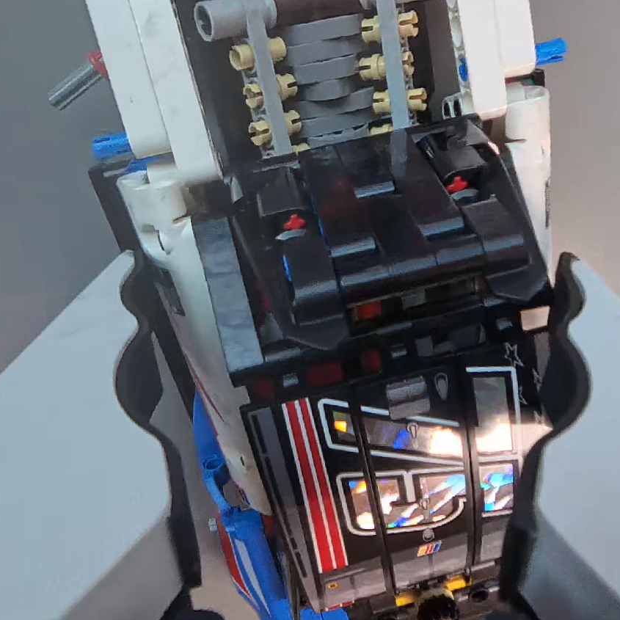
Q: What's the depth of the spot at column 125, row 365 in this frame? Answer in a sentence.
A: From the viewpoint of this photo, the spot at column 125, row 365 is 9.8cm away.
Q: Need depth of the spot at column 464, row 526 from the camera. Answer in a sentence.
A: The z-distance from the camera to the spot at column 464, row 526 is 14.3cm.
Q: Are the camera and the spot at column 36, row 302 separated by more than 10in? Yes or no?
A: No.
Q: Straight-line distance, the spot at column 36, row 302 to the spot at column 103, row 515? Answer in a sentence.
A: The distance of the spot at column 36, row 302 from the spot at column 103, row 515 is about 12.7cm.
